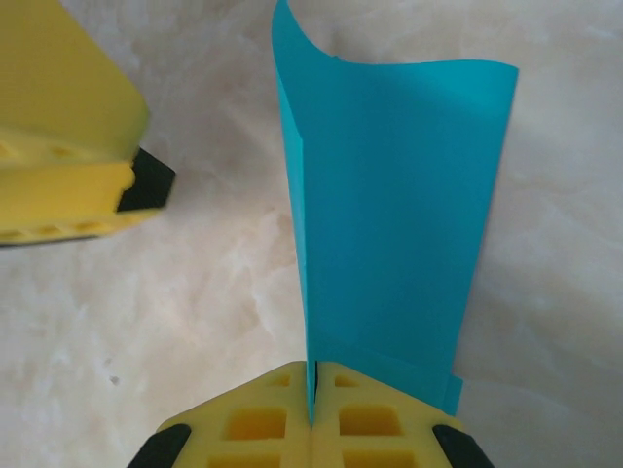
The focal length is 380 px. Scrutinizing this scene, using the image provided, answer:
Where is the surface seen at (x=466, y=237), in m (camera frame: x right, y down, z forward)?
(0.047, 0.000, 0.116)

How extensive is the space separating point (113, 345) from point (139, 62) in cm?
17.0

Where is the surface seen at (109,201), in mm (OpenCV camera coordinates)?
(-64, -12, 121)

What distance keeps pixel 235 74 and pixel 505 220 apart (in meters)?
0.14

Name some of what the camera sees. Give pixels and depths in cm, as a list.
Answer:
- paper plane [389, 214]: 12.5 cm

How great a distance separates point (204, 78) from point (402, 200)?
134mm

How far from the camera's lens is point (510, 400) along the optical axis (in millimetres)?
100

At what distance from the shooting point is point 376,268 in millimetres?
121

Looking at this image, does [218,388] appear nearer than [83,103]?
No

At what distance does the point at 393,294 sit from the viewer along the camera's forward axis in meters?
0.12

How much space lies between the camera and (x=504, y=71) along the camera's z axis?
0.13m

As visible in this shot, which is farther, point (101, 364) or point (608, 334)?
point (101, 364)

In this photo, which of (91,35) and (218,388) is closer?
(218,388)

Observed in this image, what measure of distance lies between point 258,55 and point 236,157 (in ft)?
0.18

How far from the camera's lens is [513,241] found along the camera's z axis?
0.11 metres

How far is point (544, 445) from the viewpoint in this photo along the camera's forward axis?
0.310 ft

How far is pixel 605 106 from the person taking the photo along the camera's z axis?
0.11m

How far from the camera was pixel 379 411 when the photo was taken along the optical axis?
0.231 ft
